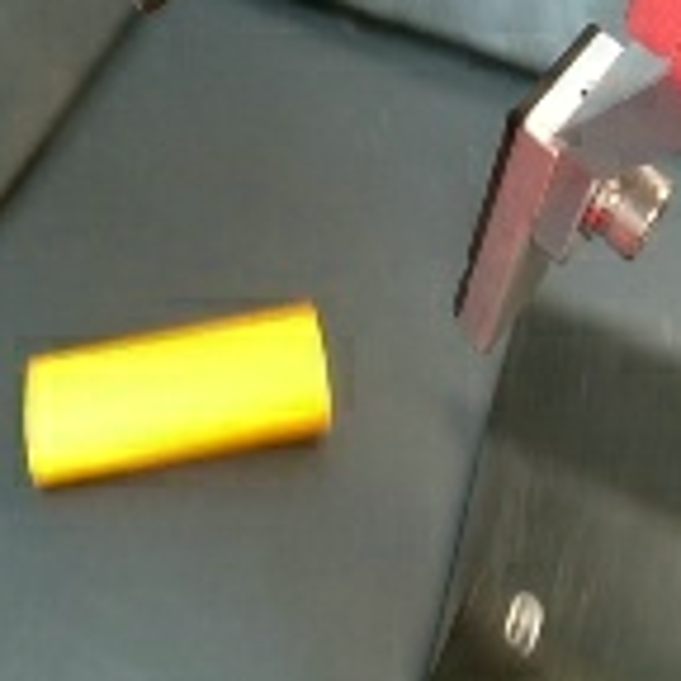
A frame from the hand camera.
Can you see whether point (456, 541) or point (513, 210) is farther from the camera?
Point (456, 541)
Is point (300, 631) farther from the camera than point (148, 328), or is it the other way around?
Point (148, 328)
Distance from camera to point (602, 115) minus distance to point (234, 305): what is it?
Around -18.8cm
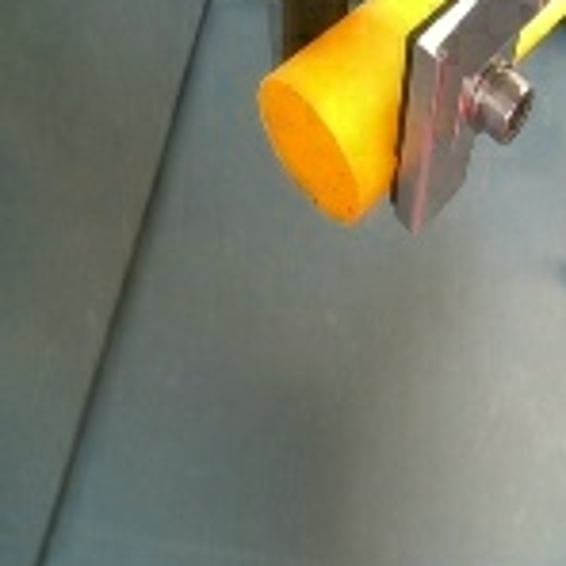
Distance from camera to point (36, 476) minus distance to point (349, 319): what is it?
Around -4.4cm
